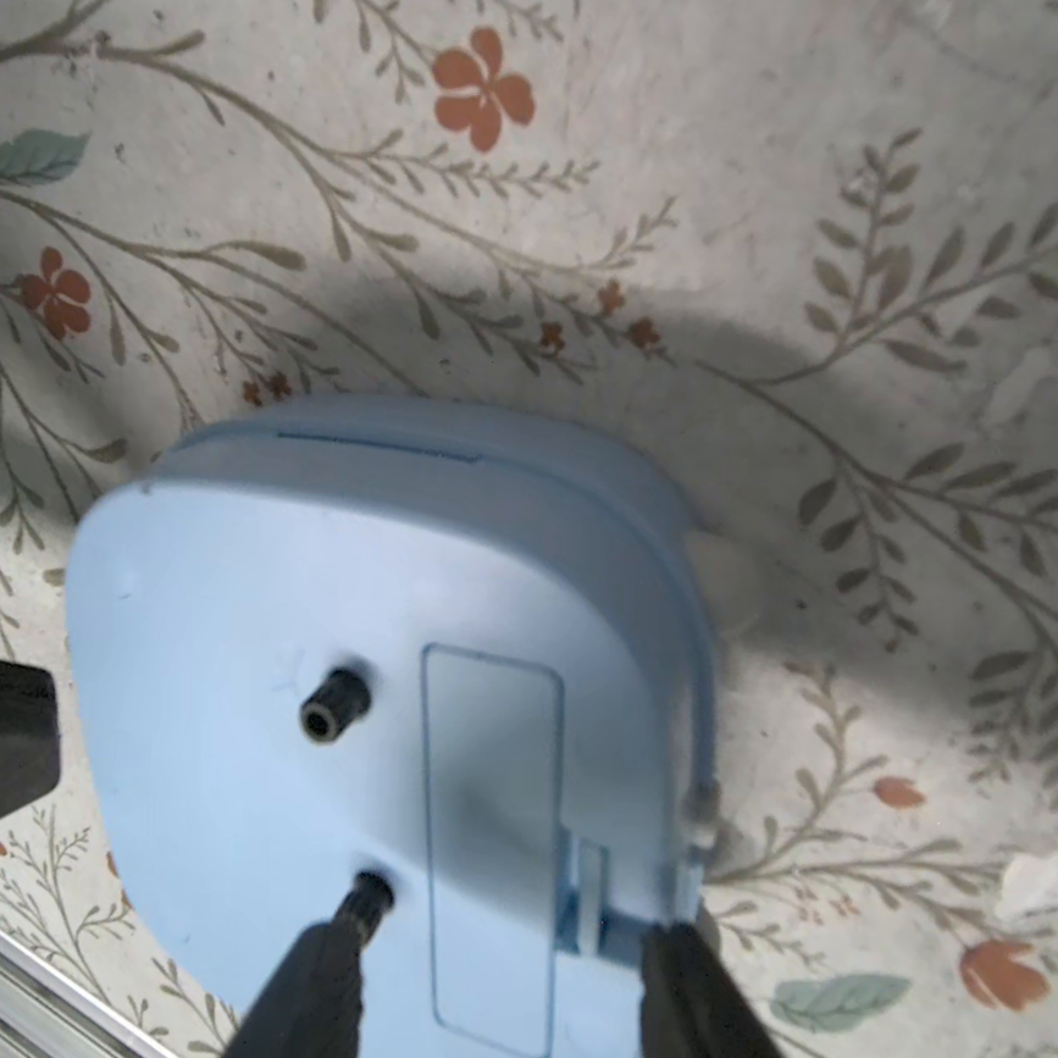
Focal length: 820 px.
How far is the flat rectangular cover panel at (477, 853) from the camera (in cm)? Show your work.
Physical size ≈ 1.8 cm
Edges: (429, 855), (560, 852)
Size in the image = √((560 − 429)² + (855 − 852)²) = 131 px
Depth = focal length × physical size / size in the image = 820 × 1.8 / 131 = 11.3 cm
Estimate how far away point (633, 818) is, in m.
0.101
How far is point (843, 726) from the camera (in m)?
0.126
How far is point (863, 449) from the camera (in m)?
0.112
